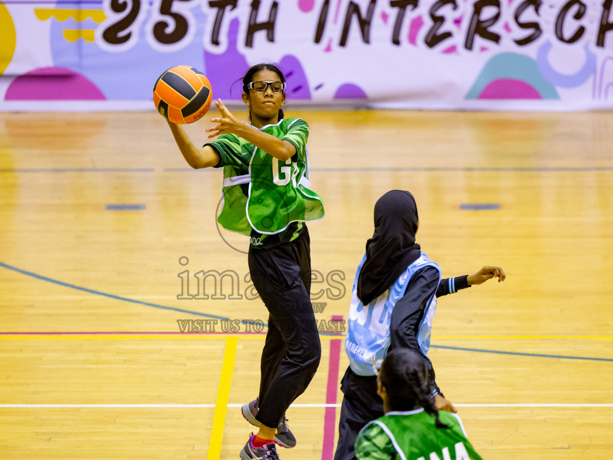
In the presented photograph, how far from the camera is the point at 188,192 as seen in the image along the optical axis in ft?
62.2

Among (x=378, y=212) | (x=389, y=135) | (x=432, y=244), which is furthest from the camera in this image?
(x=389, y=135)

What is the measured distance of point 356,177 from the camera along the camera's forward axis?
65.3 ft

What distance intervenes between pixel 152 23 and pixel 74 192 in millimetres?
8480

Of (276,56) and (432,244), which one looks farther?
(276,56)

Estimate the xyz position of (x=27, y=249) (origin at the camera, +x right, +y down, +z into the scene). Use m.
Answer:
(-2.52, 0.18, 15.37)

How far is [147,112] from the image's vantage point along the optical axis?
27.3m

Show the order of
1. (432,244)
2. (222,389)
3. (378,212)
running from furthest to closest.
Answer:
(432,244) > (222,389) > (378,212)

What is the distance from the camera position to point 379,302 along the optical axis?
6378mm

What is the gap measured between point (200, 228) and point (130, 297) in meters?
3.24

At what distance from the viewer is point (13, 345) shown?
37.9 feet

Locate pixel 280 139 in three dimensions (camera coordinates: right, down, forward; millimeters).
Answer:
(-109, -383, 7215)

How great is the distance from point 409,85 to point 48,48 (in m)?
5.74

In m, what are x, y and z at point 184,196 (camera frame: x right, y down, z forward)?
(-1.34, -0.37, 18.66)

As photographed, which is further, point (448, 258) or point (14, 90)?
point (14, 90)

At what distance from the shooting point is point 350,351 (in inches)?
252

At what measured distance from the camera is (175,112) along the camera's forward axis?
24.5 ft

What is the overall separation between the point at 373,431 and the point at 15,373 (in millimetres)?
5913

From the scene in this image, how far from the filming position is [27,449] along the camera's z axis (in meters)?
8.96

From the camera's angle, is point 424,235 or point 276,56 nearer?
point 424,235

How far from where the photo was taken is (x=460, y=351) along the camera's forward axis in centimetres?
1137

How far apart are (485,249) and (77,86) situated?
1323 centimetres

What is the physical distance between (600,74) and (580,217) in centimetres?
1025
